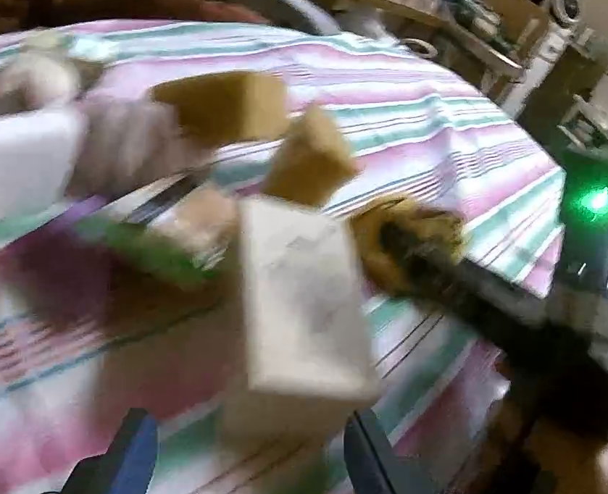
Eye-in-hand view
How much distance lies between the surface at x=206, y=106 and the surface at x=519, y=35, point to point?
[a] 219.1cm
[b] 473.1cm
a
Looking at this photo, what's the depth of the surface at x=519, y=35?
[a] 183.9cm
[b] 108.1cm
a
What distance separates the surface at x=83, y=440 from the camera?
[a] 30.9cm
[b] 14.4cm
b
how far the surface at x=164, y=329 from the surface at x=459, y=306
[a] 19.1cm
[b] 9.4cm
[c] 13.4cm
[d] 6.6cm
c
